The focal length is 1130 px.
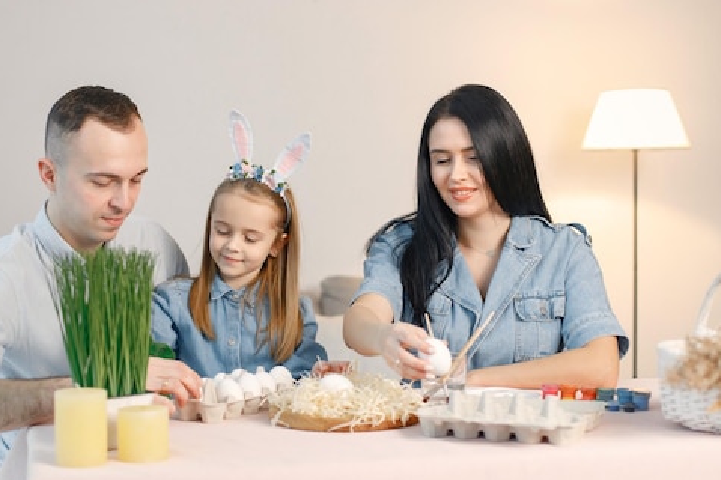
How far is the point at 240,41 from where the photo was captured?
14.9 feet

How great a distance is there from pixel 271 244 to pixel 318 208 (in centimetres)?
230

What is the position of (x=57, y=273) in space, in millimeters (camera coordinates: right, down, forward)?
(-464, 51, 1728)

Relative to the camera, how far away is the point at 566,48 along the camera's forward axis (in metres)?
4.92

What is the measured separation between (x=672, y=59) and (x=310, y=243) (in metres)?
1.80

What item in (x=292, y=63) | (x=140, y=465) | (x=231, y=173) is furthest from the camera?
(x=292, y=63)

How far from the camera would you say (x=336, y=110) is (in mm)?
4646

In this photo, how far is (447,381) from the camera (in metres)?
1.85

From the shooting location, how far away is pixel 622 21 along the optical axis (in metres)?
4.97

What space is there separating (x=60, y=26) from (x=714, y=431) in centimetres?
331

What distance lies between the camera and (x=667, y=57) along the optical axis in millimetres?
5018

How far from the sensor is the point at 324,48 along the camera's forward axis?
463 centimetres

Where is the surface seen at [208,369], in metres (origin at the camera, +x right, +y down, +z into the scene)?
(-0.31, 0.26, 2.29)

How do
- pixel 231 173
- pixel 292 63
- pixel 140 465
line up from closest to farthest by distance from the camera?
pixel 140 465
pixel 231 173
pixel 292 63

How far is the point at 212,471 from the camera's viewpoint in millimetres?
1492

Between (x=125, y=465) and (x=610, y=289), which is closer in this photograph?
(x=125, y=465)

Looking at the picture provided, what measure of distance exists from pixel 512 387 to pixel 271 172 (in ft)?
2.22

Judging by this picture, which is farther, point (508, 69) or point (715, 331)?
point (508, 69)

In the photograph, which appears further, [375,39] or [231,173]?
[375,39]

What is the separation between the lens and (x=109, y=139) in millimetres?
2068

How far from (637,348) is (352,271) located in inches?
52.2

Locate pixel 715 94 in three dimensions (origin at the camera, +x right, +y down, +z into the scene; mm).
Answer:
(1574, -647, 5080)

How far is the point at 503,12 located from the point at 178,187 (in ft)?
5.15
